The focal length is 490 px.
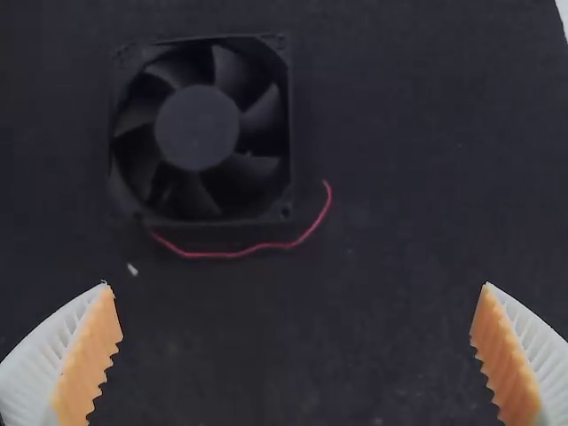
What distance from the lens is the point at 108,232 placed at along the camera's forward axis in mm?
258

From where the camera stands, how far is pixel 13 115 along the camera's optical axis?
25.8cm

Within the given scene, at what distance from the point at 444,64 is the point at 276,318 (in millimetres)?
174

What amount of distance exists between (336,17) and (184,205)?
138 mm

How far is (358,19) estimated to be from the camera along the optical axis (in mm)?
260

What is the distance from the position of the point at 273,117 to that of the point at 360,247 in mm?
82

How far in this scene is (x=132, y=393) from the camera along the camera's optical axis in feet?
0.85

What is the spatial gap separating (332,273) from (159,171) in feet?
0.34

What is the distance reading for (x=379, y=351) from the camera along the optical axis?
0.26 metres

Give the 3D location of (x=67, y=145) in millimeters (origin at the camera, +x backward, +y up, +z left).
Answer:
(-258, 46, 132)

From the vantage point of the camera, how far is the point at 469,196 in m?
0.26

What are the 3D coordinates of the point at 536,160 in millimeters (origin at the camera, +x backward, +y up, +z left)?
(-260, 39, -149)

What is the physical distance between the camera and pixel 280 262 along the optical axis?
259 mm

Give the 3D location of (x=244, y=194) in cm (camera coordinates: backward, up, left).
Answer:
(-24.0, 1.4, 2.3)

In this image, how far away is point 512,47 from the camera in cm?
26.0

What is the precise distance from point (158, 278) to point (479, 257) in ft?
0.59

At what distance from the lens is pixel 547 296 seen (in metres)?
0.26
